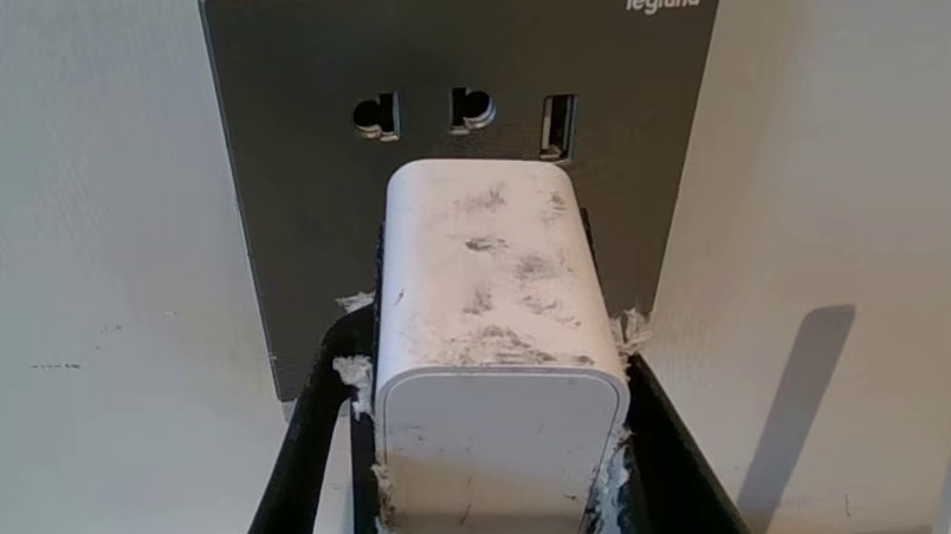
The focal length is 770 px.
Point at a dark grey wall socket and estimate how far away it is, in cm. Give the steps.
Location: (531, 59)
Endpoints: (238, 194), (694, 106)
Apparent span = √((694 − 238)² + (194 − 106)²) = 464 px
Actual span ≈ 8.1 cm
Depth = focal length × actual span / apparent span = 770 × 8.1 / 464 = 13.4 cm
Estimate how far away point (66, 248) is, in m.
0.149
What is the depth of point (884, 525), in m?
0.238
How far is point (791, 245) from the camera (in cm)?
16.5
